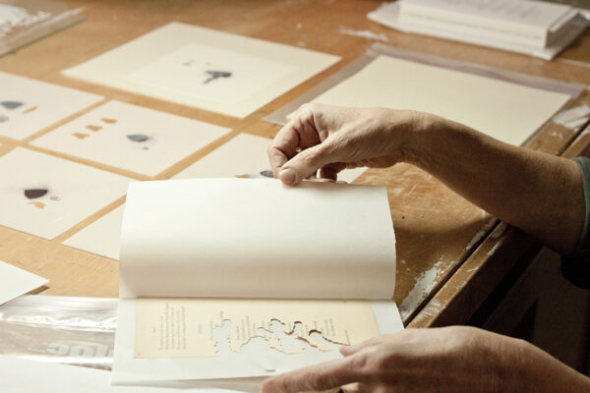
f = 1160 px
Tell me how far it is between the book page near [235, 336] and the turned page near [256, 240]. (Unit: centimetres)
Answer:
8.5
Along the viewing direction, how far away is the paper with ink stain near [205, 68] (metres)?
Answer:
1.453
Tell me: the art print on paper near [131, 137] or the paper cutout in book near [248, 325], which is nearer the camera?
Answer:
paper cutout in book
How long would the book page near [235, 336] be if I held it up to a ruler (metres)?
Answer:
0.232
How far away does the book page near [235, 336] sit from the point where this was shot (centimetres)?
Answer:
93.9
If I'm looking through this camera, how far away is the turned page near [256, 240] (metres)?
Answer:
0.972
